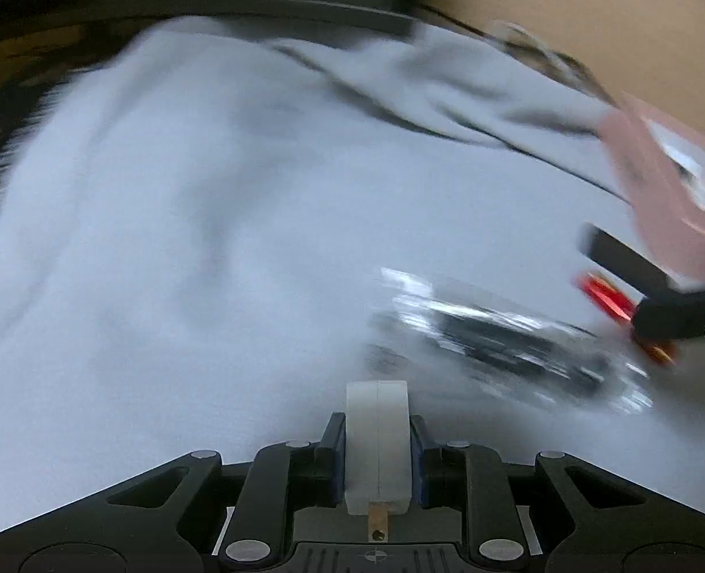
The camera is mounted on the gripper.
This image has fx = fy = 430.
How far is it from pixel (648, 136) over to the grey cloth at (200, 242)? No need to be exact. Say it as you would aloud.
Three hundred eighty-nine millimetres.
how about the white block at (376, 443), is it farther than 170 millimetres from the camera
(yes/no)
No.
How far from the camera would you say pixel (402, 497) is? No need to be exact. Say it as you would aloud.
One hundred twelve millimetres.
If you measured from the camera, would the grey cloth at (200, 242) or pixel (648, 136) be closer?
The grey cloth at (200, 242).
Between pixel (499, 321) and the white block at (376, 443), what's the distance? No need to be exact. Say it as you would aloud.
One hundred twenty-five millimetres.
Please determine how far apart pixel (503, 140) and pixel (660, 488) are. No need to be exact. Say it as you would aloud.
Three hundred eleven millimetres.
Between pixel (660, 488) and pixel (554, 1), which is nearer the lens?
Pixel (660, 488).
